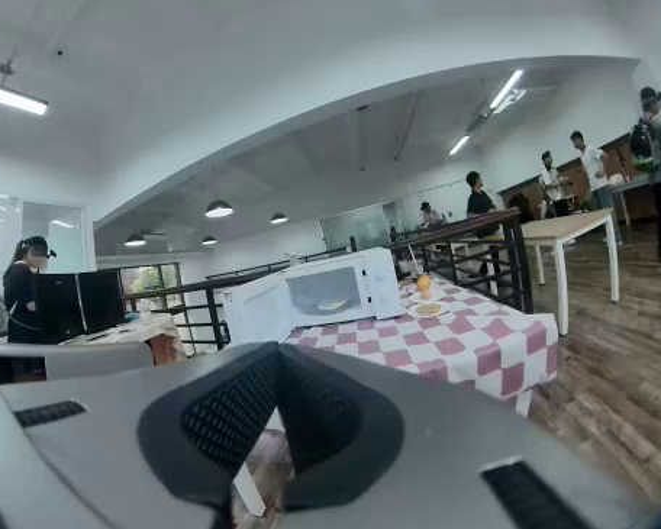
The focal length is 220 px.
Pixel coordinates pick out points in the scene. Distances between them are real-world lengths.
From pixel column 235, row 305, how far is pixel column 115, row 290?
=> approx 1.62 m
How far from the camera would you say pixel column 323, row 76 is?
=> 1.41 m or so.
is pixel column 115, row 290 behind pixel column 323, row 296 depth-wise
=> Yes
